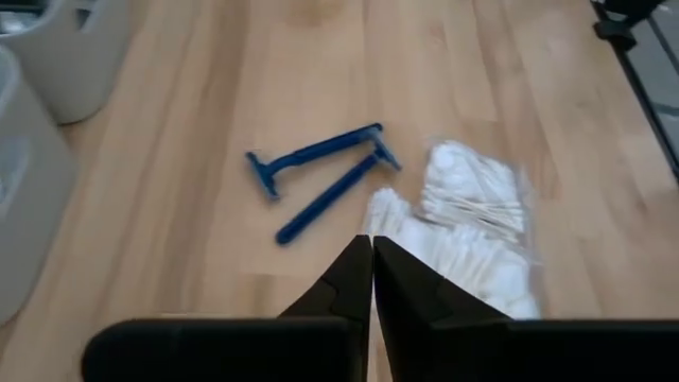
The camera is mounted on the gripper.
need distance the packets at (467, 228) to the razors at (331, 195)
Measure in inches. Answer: roughly 3.9 inches
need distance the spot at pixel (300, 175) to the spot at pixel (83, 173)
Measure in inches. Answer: roughly 5.8 inches
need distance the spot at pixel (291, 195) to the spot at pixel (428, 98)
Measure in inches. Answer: roughly 6.6 inches
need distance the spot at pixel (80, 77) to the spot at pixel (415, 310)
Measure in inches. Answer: roughly 10.2 inches
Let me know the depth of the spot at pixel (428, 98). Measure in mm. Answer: roughly 327 millimetres
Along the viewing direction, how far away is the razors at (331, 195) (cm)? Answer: roughly 25.2 centimetres
